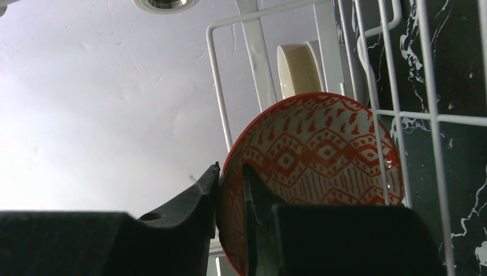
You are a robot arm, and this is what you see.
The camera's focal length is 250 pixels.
L/R of the dish rack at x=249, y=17 w.r.t. gripper - right
the dish rack forward separation from the jaw tips along the gripper's pointing direction - 0.102 metres
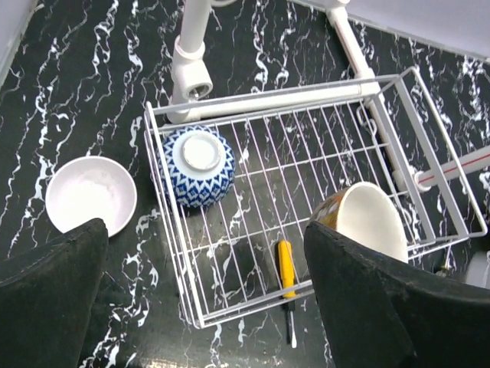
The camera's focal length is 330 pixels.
L/R of the yellow-handled screwdriver w.r.t. gripper - right
the blue-white patterned bowl at x=198, y=153 forward separation from the jaw tips along the gripper's pointing direction - 0.214 metres
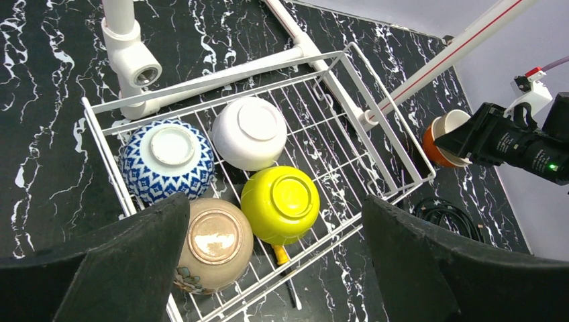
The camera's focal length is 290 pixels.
L/R of the white bowl at x=247, y=137 w.r.t. gripper - left
the tan bowl at x=218, y=245 forward separation from the jaw tips along the gripper's pointing direction - 0.048 metres
